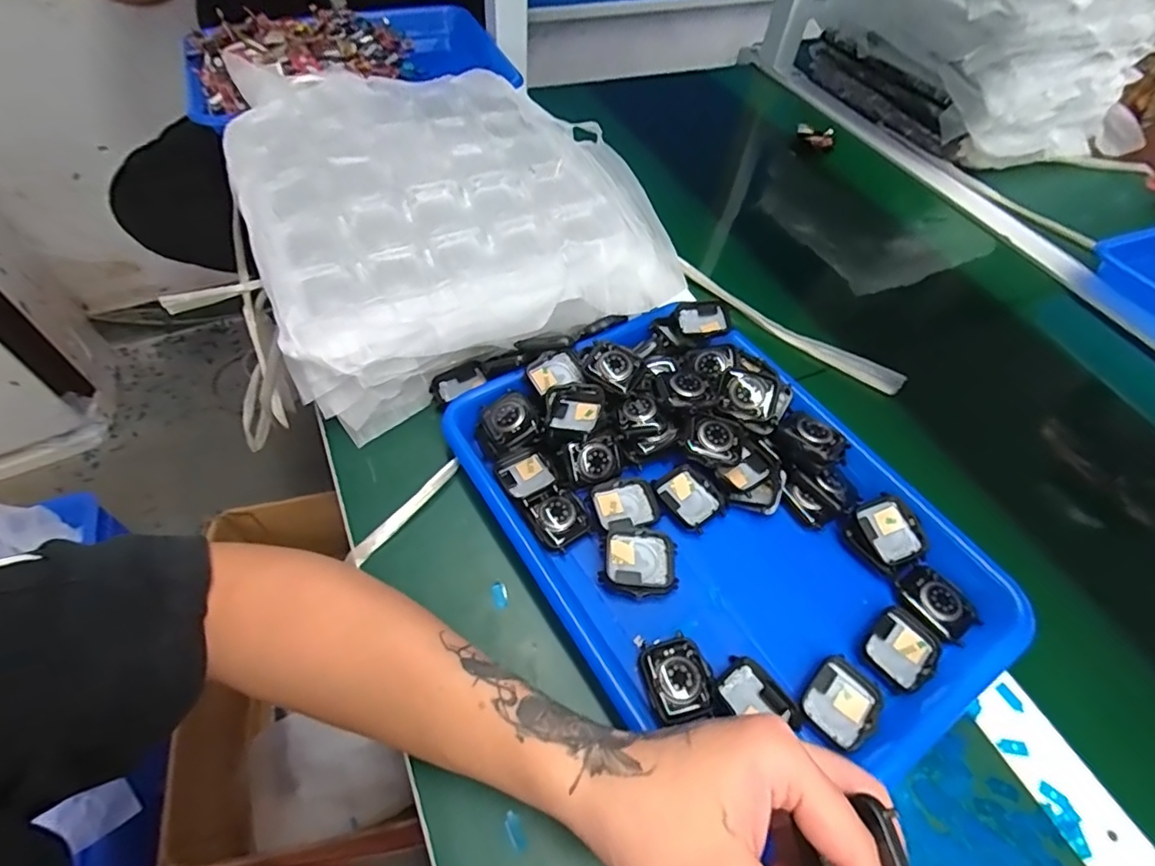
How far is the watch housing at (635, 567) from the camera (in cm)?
35.3
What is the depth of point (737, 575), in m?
0.34
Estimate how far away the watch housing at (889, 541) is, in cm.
37.7
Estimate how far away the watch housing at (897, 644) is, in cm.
33.8
